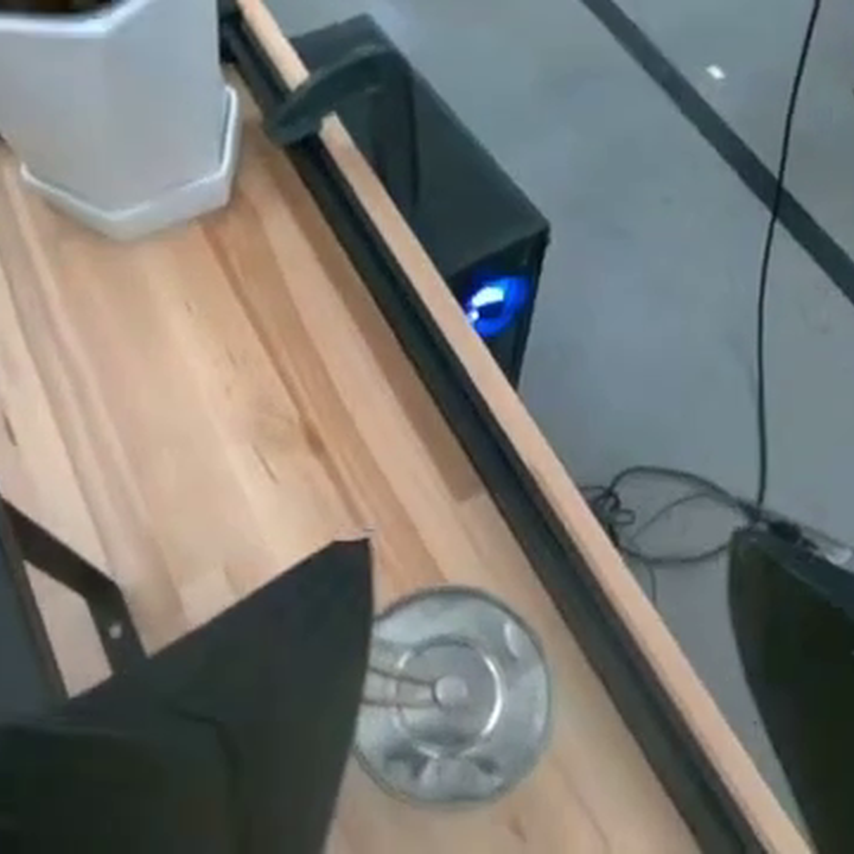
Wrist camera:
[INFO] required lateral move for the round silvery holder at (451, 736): Left.
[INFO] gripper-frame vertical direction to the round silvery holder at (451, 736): Down.
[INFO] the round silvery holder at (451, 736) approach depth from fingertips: 12.3 cm.
